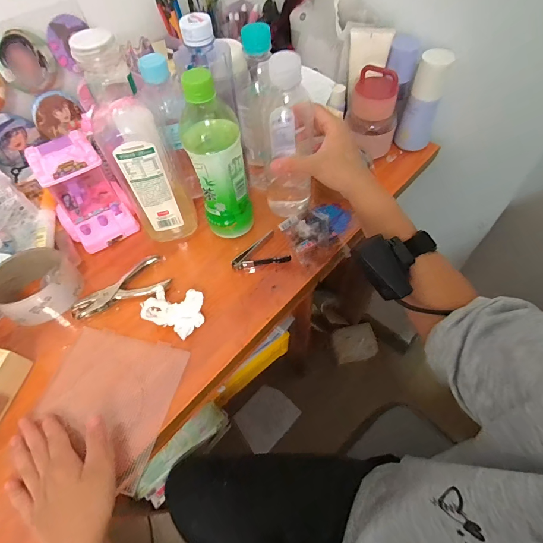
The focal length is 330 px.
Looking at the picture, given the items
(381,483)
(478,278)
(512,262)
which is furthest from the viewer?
(478,278)

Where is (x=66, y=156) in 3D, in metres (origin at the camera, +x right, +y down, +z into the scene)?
(-0.245, -0.138, 0.400)

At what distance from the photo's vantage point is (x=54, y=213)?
475mm

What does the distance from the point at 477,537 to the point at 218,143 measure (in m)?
0.432

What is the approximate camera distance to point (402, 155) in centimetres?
53.5

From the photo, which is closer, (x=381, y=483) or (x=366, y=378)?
(x=381, y=483)

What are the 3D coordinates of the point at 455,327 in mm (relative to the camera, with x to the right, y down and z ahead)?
(178, 54, 324)

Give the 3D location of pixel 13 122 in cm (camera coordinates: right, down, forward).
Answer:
(-36.0, -20.9, 46.7)

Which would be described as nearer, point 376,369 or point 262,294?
point 262,294

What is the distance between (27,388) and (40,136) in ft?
1.189

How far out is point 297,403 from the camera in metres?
1.018

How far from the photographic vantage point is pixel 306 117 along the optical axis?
0.399 m

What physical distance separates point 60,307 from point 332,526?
478 millimetres

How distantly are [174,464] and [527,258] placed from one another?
776 millimetres

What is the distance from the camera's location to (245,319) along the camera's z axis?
1.356 feet

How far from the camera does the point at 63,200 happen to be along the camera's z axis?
0.462m

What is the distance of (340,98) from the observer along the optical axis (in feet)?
1.675

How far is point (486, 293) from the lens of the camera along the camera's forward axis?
2.439ft

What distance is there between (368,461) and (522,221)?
0.489 m

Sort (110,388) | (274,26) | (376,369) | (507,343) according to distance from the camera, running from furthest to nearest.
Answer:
(376,369) > (274,26) > (110,388) > (507,343)

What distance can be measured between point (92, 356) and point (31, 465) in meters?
0.114

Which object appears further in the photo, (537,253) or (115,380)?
(537,253)

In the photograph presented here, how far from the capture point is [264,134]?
446 mm
